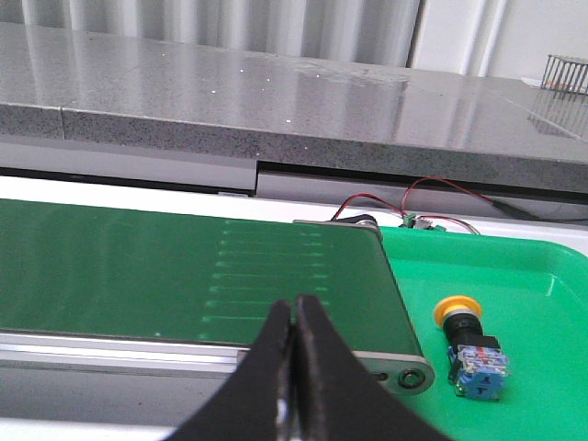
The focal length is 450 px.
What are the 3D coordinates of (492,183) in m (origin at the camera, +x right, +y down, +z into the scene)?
(0.236, -0.033, 0.546)

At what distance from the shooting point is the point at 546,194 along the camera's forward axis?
56.9 cm

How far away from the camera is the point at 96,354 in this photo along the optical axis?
0.255 metres

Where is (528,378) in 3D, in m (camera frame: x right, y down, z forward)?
(0.174, 0.126, 0.342)

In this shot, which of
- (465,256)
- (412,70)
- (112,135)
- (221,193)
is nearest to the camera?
(465,256)

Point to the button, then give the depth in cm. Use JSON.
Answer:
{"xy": [467, 345], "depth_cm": 32.7}

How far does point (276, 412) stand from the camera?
0.067m

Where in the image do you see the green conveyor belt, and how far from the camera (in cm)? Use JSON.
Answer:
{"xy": [185, 267], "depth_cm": 31.8}

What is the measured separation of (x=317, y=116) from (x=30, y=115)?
34.0 centimetres

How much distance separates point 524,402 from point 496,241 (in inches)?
7.13

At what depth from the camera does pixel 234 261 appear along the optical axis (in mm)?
329

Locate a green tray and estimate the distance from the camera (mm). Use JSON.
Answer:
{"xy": [541, 286], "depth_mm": 454}

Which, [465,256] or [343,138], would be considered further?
[343,138]

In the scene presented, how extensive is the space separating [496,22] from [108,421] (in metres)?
1.065

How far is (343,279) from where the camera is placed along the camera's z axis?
322mm

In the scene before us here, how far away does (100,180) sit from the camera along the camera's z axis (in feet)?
1.846

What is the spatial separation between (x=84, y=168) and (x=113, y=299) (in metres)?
0.329

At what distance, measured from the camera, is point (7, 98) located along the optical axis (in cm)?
52.0

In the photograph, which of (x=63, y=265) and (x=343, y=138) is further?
(x=343, y=138)

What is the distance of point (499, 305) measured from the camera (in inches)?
16.52
